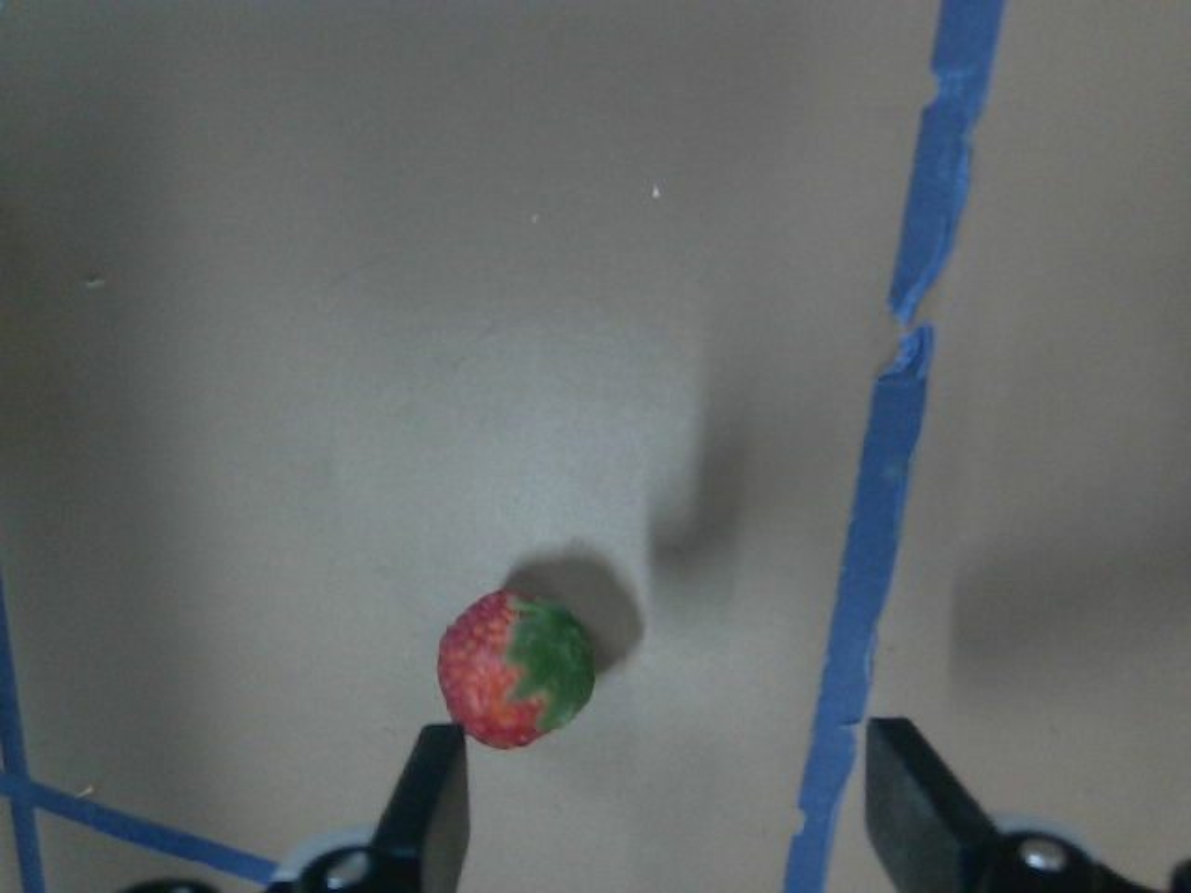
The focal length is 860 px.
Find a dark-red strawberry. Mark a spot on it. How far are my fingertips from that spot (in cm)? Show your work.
Where the fingertips would meet: at (663, 759), depth ≈ 16.0 cm
Dark-red strawberry: at (514, 655), depth ≈ 17.3 cm
Ahead = object depth - fingertip depth = 17.3 - 16.0 = 1.3 cm
Right of the fingertips ≈ -2.9 cm
Down from the fingertips ≈ -1.6 cm
Straight-line distance = √(ahead² + right² + down²) = √(1.3² + (-2.9)² + (-1.6)²) = 3.6 cm
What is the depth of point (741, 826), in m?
0.20
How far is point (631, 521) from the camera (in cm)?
18.4
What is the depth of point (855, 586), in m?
0.17
